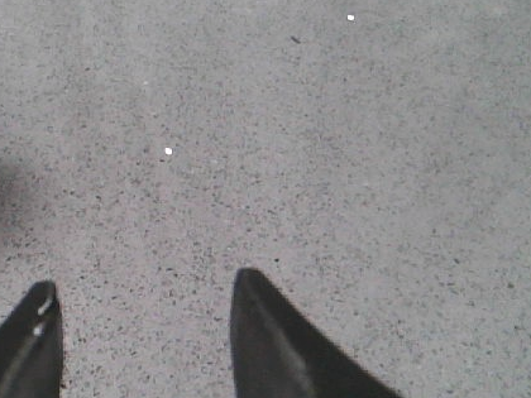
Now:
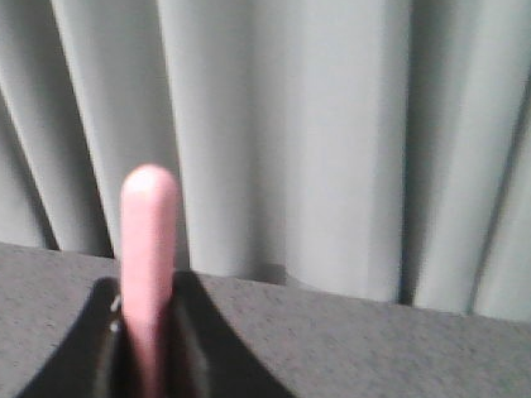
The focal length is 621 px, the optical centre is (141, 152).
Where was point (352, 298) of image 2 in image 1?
out of view
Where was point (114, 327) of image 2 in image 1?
on the gripper
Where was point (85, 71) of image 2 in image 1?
out of view
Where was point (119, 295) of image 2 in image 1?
on the gripper
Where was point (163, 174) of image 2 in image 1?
out of view
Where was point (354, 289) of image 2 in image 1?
out of view
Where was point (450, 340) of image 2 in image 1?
out of view
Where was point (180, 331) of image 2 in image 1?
on the gripper
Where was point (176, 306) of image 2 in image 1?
on the gripper
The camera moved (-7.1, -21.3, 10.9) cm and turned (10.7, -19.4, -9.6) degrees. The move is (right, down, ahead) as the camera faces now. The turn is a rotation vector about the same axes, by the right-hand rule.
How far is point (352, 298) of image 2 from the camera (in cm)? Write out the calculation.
Match in image 1: out of view, so can't triangulate
Depth by eye ~ 54.4 cm
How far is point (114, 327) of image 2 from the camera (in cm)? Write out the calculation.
Match in image 1: it moves with the camera, so can't triangulate
Depth by eye ~ 9.2 cm
